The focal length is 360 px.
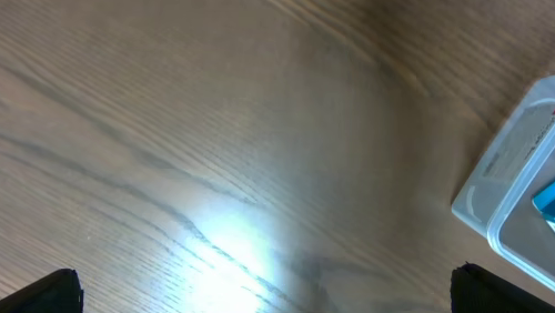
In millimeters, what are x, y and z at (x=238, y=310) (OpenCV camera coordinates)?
(-42, 165, 384)

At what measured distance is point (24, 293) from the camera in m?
0.076

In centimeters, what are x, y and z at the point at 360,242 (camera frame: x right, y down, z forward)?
(8.6, 9.0, 37.7)

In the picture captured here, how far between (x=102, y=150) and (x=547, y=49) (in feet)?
1.525

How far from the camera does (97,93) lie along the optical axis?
0.370 m

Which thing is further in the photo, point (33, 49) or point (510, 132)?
point (33, 49)

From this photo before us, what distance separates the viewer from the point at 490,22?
35.8 centimetres

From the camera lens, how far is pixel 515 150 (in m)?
0.311

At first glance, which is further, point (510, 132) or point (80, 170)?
point (80, 170)

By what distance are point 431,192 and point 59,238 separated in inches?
15.57

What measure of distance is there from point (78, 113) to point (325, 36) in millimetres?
267

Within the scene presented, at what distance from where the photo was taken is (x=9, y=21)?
366mm

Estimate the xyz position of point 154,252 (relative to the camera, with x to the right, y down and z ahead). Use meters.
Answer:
(-0.130, 0.102, 0.381)

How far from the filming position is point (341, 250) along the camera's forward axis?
1.239 feet

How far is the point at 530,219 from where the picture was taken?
371 mm

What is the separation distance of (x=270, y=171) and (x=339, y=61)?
131 mm

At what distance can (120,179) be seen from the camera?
0.376m

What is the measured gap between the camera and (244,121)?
370 millimetres

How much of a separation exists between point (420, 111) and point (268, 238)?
0.203 metres

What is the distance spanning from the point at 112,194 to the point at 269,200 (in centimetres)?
16.5
